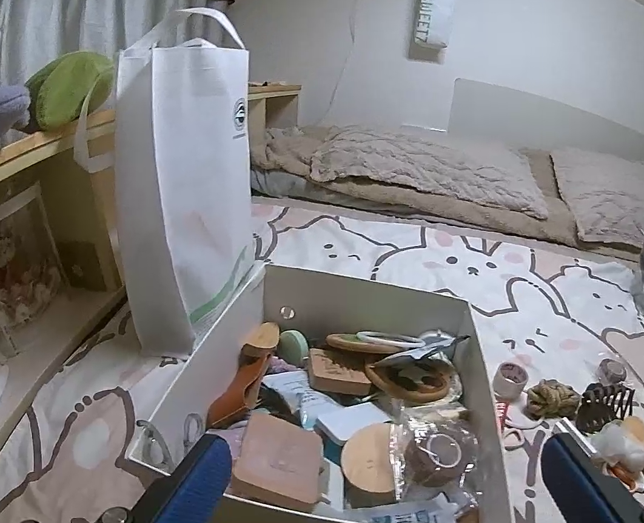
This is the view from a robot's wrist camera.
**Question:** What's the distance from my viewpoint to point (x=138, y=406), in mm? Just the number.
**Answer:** 375

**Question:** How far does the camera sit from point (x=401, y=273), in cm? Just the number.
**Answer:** 71

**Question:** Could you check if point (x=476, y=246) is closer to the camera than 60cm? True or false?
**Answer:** False.

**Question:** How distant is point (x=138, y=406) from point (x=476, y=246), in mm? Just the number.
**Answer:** 754

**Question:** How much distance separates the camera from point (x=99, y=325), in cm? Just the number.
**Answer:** 50

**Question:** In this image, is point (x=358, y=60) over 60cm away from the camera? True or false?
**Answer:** True.

